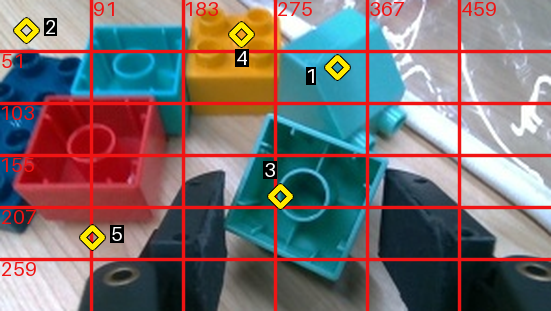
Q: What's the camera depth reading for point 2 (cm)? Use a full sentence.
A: Looking through the camera, point 2 is about 17.0cm away.
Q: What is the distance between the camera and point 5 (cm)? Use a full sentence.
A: The estimated depth of point 5 from the camera is 11.7cm.
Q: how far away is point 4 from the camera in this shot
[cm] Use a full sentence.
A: The z-distance from the camera to point 4 is 14.3cm.
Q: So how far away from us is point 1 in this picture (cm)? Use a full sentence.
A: From the lens, point 1 is about 11.8cm away.
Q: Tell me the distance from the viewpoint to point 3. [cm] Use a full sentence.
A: The z-distance from the camera to point 3 is 8.7cm.
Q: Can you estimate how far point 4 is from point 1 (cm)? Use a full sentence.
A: The straight-line distance between point 1 and point 4 is 4.2cm.
